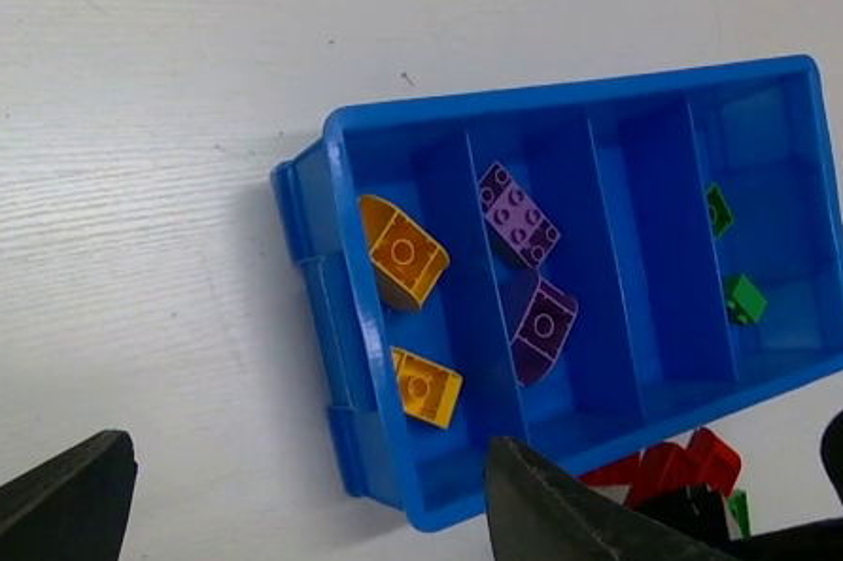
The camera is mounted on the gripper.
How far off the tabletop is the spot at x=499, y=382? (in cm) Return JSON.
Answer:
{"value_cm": 4.8}
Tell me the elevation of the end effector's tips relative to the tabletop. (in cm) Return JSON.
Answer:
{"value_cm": 24.6}
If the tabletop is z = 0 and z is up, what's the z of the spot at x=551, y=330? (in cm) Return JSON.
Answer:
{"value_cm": 4.6}
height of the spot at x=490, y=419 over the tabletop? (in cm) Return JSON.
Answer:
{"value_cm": 3.1}
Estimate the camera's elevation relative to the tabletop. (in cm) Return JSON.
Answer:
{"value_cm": 38.5}
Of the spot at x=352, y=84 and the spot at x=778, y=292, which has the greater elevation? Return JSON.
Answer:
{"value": "spot at x=778, y=292"}
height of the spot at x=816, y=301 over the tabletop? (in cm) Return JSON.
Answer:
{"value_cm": 6.6}
